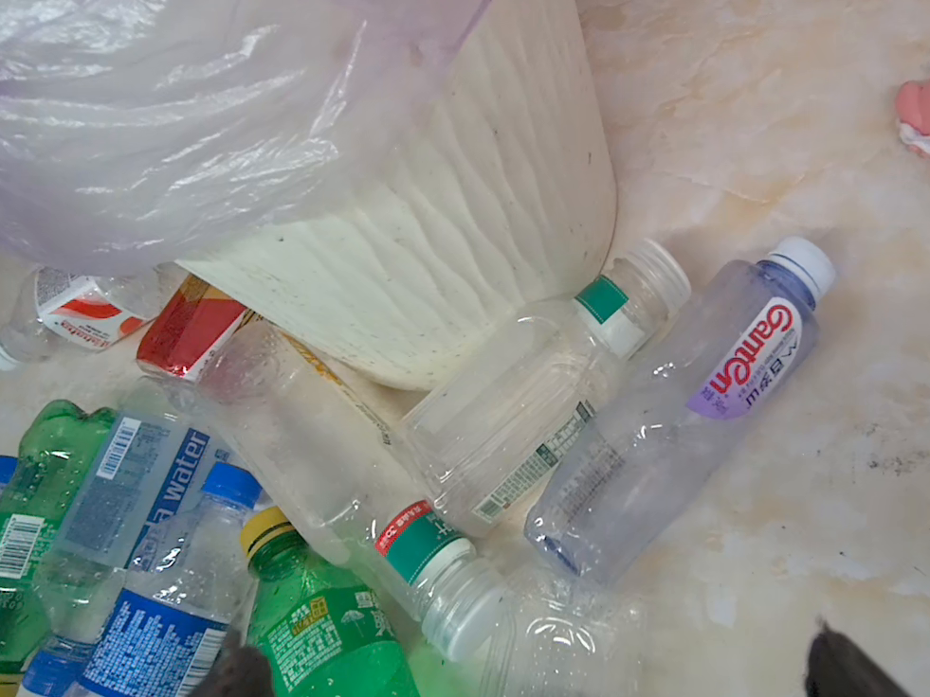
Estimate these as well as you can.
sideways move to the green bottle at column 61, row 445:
left by 12.0 inches
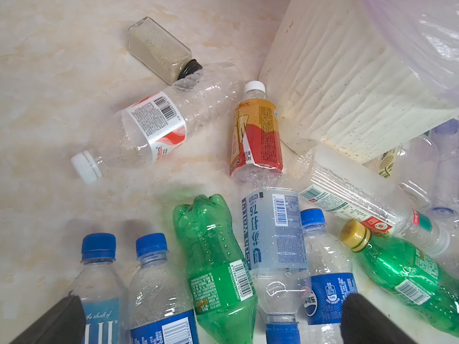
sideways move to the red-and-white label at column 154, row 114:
left by 2.3 inches
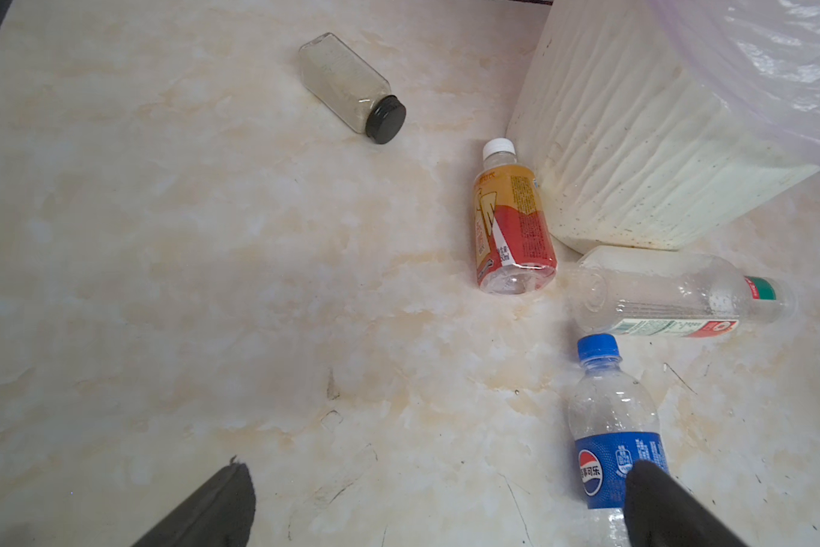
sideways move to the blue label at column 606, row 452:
right by 4.4 inches
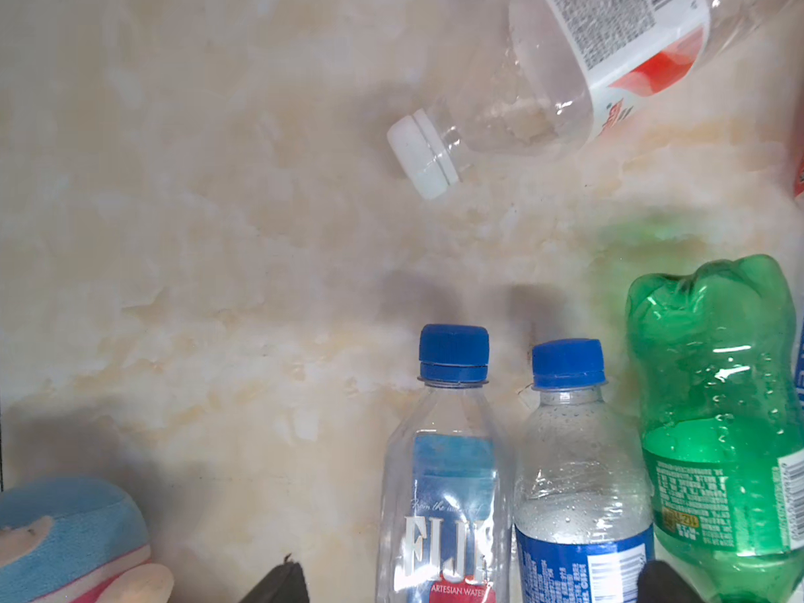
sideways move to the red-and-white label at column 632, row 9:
right by 2.2 inches
